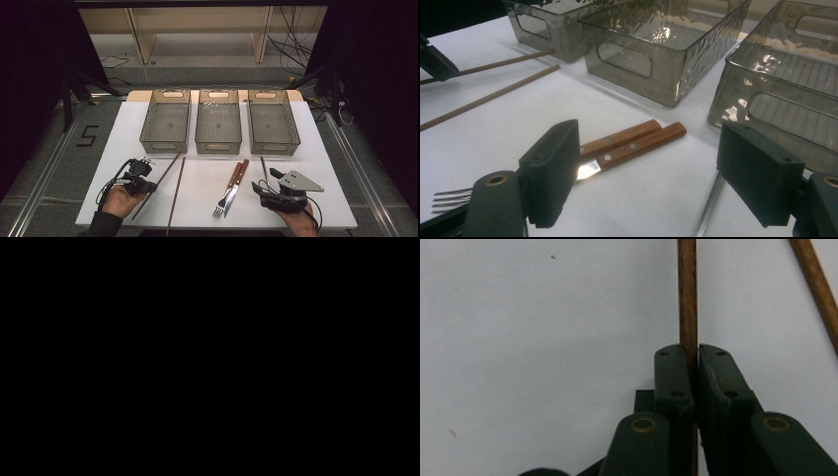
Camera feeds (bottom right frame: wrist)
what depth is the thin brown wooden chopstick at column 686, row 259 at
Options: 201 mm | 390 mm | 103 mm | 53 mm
103 mm

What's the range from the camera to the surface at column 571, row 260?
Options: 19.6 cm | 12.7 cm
12.7 cm

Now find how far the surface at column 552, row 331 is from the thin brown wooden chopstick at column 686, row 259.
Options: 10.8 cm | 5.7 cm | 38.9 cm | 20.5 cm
5.7 cm

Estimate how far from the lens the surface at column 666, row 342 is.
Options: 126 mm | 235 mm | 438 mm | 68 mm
126 mm

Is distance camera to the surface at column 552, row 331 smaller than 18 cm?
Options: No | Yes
Yes

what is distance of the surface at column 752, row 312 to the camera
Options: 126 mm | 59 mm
126 mm

